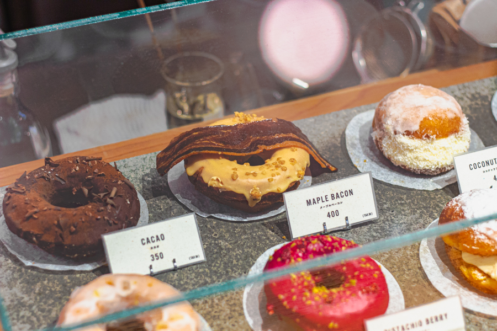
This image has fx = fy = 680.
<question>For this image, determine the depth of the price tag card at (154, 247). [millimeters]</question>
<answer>That's 449 millimeters.</answer>
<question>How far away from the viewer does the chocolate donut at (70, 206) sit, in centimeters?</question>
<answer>Maybe 48.0 centimeters.</answer>
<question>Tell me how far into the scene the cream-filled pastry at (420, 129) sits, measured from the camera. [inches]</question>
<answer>I'd say 21.2 inches.</answer>
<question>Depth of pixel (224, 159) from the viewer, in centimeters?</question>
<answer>Around 50.5 centimeters.</answer>
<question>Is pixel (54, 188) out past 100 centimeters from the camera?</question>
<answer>no</answer>
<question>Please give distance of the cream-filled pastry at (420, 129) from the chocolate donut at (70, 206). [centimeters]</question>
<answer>I'd say 27.7 centimeters.</answer>
